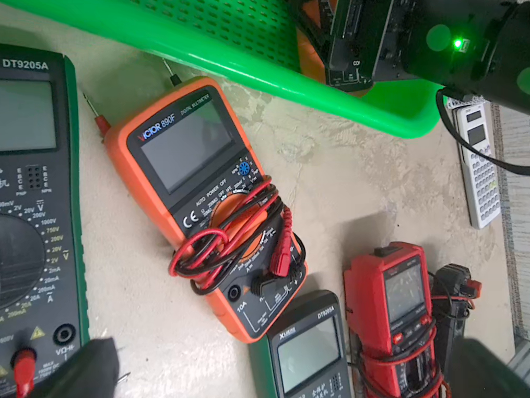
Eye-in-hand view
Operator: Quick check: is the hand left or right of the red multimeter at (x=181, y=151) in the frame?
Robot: Right.
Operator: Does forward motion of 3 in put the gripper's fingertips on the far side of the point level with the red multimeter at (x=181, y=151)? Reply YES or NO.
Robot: NO.
